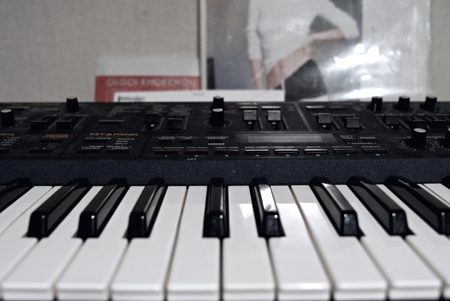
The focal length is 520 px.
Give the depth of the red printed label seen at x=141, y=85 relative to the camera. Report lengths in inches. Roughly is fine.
24 in
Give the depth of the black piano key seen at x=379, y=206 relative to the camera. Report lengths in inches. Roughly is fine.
11 in
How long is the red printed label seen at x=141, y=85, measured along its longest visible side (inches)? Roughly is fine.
5 in
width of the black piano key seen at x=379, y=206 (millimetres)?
12 mm
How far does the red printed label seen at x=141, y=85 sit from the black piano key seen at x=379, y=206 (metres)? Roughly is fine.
0.39 m
